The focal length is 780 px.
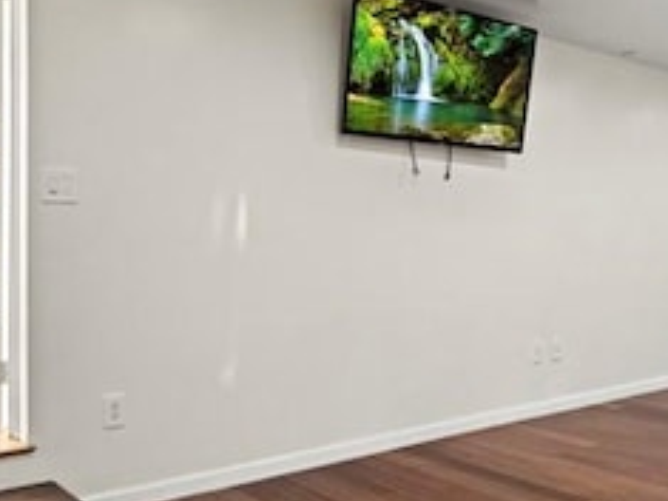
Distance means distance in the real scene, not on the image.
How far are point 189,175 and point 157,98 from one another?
1.17 feet

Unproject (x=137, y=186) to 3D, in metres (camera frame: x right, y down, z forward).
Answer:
(-0.81, -0.28, 3.58)

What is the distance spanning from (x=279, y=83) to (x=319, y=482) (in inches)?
76.2

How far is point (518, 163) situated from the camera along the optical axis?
4.82 m

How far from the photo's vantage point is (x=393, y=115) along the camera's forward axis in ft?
13.5

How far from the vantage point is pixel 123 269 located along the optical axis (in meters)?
3.54

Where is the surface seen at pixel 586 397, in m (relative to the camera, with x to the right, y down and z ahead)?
(1.78, 1.02, 5.21)

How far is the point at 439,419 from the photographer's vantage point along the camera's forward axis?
177 inches

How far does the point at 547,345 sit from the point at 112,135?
2.99 meters

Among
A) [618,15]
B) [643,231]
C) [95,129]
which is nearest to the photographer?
[95,129]

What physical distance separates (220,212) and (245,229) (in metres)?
0.15

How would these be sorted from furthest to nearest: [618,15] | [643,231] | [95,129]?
[643,231], [618,15], [95,129]

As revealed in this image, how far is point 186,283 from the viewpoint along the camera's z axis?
12.1 feet

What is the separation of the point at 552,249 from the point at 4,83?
10.7ft

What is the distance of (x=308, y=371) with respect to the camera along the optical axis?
4022mm

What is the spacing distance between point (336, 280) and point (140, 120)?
48.4 inches

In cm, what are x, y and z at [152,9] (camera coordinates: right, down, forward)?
(-76, -105, 360)

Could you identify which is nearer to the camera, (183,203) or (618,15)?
(183,203)

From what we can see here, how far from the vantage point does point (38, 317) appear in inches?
133

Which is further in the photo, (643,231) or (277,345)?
(643,231)

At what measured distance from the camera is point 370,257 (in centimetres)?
422

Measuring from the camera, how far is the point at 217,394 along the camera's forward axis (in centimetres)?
376

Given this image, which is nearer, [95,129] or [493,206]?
[95,129]
